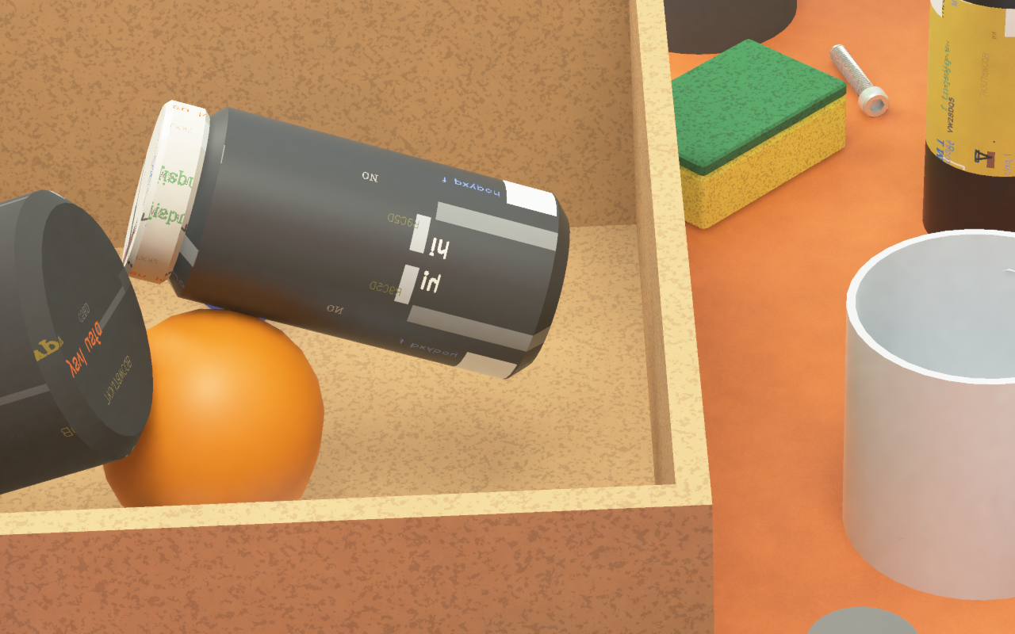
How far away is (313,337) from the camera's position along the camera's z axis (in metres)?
1.123

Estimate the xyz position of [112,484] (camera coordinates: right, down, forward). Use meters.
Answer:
(-0.131, 0.055, 0.946)

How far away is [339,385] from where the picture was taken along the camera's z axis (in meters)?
1.096

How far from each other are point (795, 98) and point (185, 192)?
14.02 inches

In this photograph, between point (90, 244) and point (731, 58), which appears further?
point (731, 58)

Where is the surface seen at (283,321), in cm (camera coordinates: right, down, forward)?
(-7.5, 0.1, 95.2)

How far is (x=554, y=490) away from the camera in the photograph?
0.769 meters

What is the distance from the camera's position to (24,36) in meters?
1.125

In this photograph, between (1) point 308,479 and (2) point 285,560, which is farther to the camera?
(1) point 308,479

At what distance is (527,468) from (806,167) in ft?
0.754

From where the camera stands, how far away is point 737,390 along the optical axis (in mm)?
1085

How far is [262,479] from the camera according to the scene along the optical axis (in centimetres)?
92.9

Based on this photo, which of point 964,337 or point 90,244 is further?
point 964,337

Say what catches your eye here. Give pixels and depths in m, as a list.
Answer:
- jar (347, 239): 0.930 m
- sponge (751, 127): 1.177 m

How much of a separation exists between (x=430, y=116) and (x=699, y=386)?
1.203ft

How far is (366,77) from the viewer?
113.6 centimetres

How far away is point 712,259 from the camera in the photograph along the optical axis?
1158mm

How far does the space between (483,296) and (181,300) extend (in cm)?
24.2
